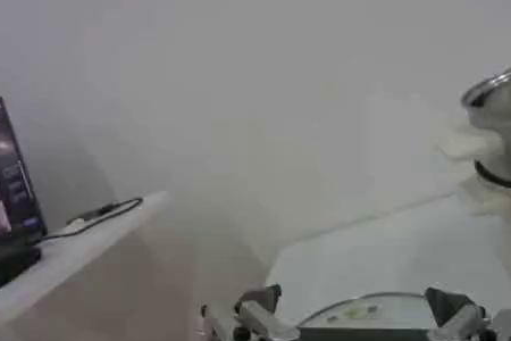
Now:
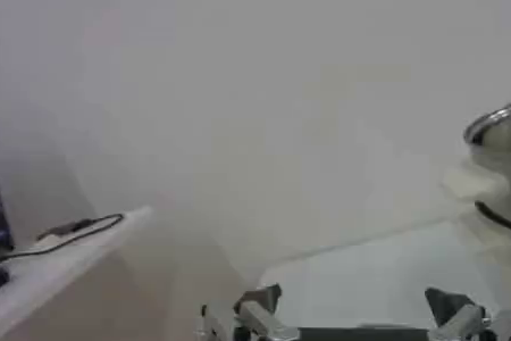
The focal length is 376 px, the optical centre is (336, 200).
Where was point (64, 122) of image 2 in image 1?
[83, 114]
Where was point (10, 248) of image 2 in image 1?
[43, 233]
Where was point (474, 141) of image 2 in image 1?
[473, 104]
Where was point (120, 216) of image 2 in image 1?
[139, 200]
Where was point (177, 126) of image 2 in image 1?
[189, 112]
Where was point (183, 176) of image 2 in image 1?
[197, 161]
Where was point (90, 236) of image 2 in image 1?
[111, 219]
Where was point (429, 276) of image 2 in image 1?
[438, 247]
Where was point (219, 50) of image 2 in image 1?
[225, 35]
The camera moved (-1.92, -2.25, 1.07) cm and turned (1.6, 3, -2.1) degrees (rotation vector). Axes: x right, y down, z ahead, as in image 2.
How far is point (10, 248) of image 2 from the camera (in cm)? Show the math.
In image 1: (43, 233)
Lens distortion: small
With the camera's turn undone = (43, 233) rotated by (-1.6, -3, 2.1) degrees = (8, 234)
Parallax in y = 234 − 248 = -14 px
Pixels from centre = 234 − 200 = 34 px
Depth = (focal length × move down − pixels from centre × move ahead) / parallax = (376 × (-2.25) − 34 × 1.07) / (-14) = (-846 − 36.38) / (-14) = -882.38 / (-14) = 63.0 cm
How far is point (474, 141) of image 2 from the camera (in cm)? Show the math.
In image 1: (473, 104)
Lens distortion: small
With the camera's turn undone = (473, 104) rotated by (-1.6, -3, 2.1) degrees = (453, 121)
Parallax in x = 453 − 474 = -21 px
Pixels from centre = 453 − 336 = 117 px
Depth = (focal length × move right − pixels from centre × move ahead) / parallax = (376 × (-1.92) − 117 × 1.07) / (-21) = (-721.92 − 125.19) / (-21) = -847.11 / (-21) = 40.3 cm
